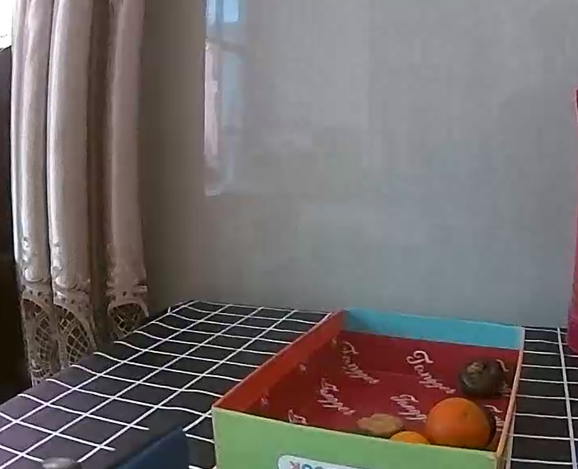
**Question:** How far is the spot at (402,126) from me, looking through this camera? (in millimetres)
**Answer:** Close to 734 millimetres.

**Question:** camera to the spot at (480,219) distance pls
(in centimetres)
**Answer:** 70.9 centimetres from the camera.

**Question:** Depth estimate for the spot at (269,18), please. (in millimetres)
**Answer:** The depth is 786 millimetres.

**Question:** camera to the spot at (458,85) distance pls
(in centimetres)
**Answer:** Roughly 70.4 centimetres from the viewpoint.

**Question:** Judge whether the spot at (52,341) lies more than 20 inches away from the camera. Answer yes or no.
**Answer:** Yes

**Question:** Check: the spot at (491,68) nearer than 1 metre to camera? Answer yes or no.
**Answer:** Yes

